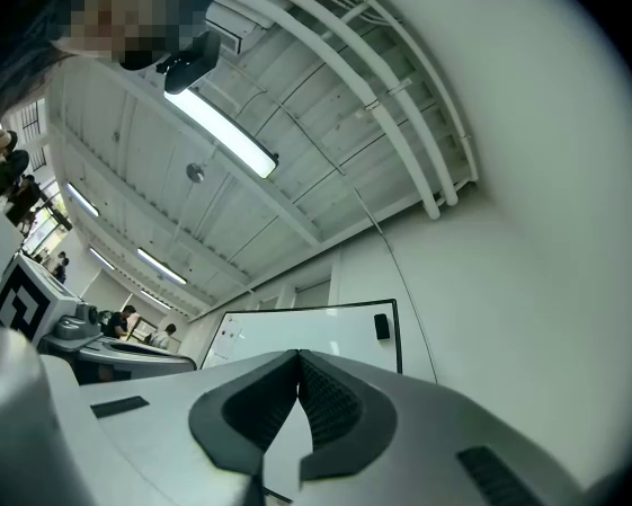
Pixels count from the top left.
**Question:** Is the spot at (390, 242) farther from the camera than the spot at (225, 335), or is it the other way around?
**Answer:** spot at (390, 242)

**Question:** Identify whichever of the spot at (375, 293) and the spot at (299, 314) lies farther from the camera.
**Answer:** spot at (375, 293)

**Question:** Roughly how far is the spot at (219, 237) from the spot at (221, 212) in the actual scene (cm)? A rough figure will do. Digits only.
**Answer:** 51

